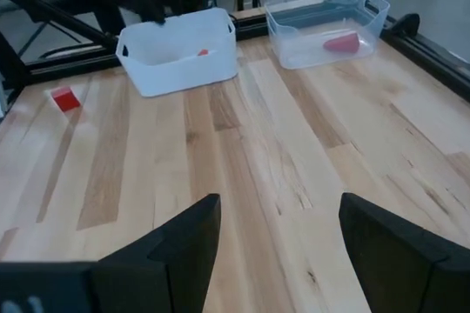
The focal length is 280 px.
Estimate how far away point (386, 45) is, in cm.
54.2
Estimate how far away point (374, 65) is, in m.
0.497
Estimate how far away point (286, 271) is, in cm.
26.4
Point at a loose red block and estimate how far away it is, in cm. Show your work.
Location: (64, 98)
Endpoints: (59, 88), (71, 109)
Span in pixels = √((71 − 59)² + (109 − 88)²) = 24 px
True span ≈ 4.1 cm
Distance = focal length × true span ÷ span in pixels = 280 × 4.1 ÷ 24 = 47.8 cm
